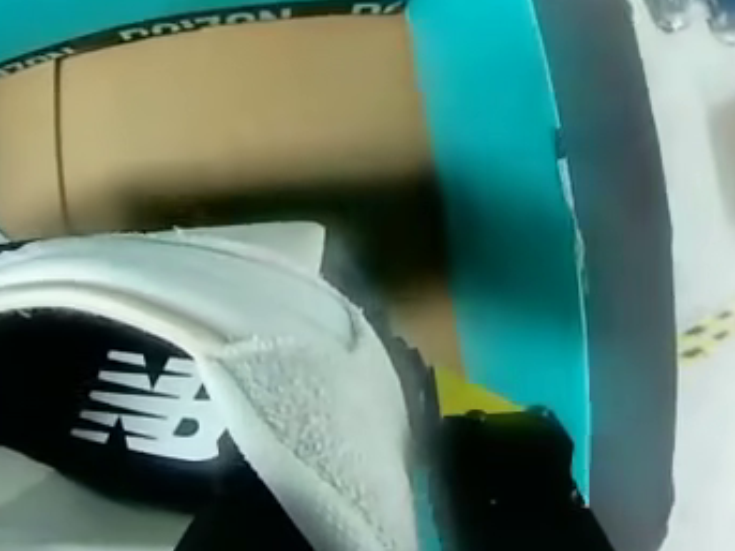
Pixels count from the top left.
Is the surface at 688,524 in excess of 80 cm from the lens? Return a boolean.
True
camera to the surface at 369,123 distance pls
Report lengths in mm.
About 277 mm from the camera.
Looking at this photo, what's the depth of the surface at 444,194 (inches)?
The surface at 444,194 sits about 11.0 in away.
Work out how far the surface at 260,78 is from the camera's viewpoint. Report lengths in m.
0.263 m from the camera.
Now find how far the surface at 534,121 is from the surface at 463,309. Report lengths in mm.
Somewhere around 154 mm.
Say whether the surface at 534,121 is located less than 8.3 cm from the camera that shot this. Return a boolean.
False
